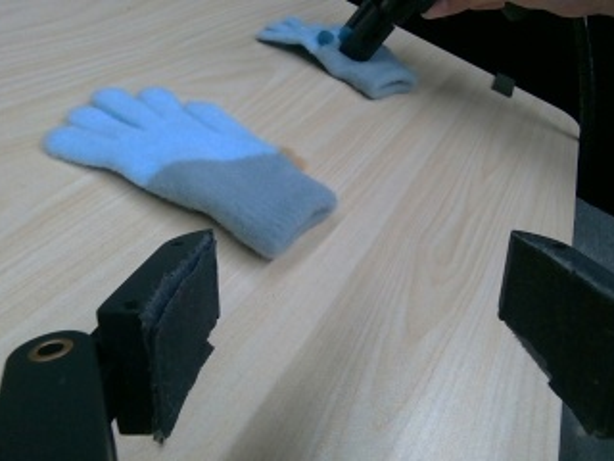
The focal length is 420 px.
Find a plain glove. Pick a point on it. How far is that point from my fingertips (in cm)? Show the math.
Where the fingertips would meet: at (359, 258), depth ≈ 11.4 cm
Plain glove: at (196, 160), depth ≈ 19.6 cm
Forward = object depth - fingertip depth = 19.6 - 11.4 = 8.2 cm
Right of the fingertips ≈ -7.0 cm
Down from the fingertips ≈ -4.1 cm
Straight-line distance = √(forward² + right² + down²) = √(8.2² + (-7.0)² + (-4.1)²) = 11.5 cm
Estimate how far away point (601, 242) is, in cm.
168.7
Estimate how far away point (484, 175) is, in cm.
28.5
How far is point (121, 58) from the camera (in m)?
0.258
